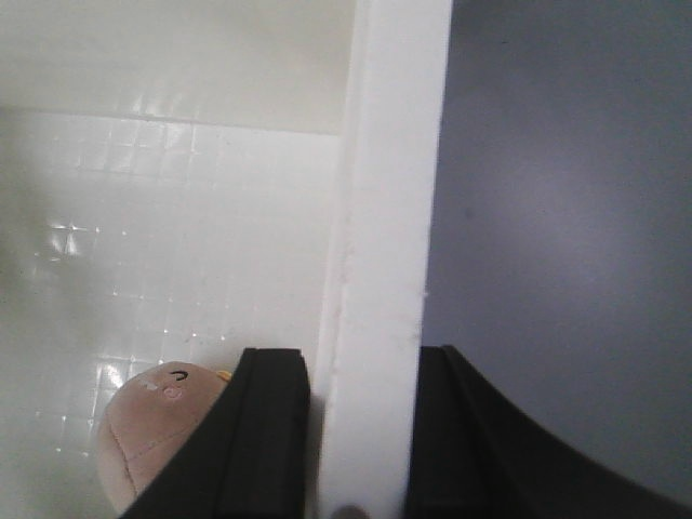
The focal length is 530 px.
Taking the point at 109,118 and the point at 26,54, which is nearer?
the point at 26,54

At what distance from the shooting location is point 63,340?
52.6 cm

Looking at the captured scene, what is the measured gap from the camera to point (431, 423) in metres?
0.09

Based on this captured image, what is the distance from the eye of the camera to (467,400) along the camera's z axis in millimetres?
92

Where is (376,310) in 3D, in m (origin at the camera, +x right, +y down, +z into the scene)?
(0.005, 0.011, 0.087)

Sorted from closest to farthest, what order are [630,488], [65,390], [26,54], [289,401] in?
1. [630,488]
2. [289,401]
3. [26,54]
4. [65,390]

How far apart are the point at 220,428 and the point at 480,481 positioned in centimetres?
4.2

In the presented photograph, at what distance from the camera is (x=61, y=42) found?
28.6 cm

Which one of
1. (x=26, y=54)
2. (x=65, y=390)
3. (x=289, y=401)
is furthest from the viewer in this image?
(x=65, y=390)

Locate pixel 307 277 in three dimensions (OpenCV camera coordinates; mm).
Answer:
(-38, 36, 544)

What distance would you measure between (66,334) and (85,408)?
80mm

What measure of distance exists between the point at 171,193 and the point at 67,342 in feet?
0.60

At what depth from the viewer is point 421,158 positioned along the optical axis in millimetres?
93

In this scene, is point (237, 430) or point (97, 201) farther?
point (97, 201)

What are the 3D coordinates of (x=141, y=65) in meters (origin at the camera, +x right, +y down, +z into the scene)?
(-0.122, -0.105, 0.321)

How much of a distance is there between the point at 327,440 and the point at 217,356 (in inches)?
17.00

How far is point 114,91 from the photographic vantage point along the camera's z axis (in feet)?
1.42

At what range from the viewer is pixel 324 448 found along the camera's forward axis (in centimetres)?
8.1

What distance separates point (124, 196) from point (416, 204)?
1.854 ft

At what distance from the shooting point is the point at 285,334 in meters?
0.51

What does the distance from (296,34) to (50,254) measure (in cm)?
47.1

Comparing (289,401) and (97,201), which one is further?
(97,201)

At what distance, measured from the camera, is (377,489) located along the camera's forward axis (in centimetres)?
7.7
